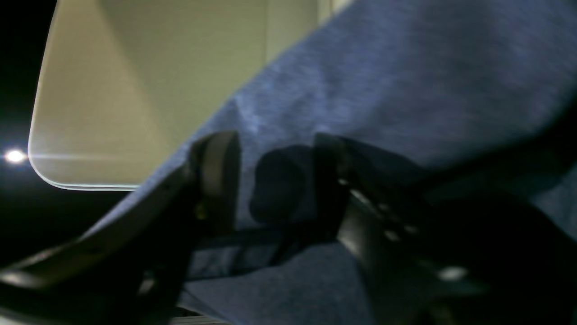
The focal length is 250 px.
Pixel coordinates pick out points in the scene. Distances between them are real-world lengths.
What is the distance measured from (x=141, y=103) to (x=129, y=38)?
0.373 ft

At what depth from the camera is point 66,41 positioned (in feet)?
1.295

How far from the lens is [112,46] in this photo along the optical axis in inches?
15.83

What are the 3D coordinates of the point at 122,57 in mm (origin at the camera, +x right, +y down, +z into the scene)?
(-273, -172, 402)

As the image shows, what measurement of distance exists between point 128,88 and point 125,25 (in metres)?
0.109

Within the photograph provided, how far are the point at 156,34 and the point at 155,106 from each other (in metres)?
0.126

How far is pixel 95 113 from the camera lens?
389 millimetres

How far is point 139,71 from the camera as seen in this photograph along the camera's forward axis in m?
0.404

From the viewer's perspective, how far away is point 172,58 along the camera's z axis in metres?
0.414

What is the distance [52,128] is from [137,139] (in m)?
0.132

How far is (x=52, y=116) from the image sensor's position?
1.257 ft

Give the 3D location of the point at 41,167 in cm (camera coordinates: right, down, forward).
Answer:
(-38.3, 0.8, 37.7)

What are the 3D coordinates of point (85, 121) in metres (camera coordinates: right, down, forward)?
(-0.320, -0.065, 0.386)

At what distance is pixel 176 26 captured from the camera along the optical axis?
0.420m

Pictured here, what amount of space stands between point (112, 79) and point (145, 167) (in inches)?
6.11

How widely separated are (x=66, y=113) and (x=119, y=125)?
0.275 feet

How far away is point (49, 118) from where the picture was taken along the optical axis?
0.383 m

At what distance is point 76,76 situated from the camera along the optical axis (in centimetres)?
39.1
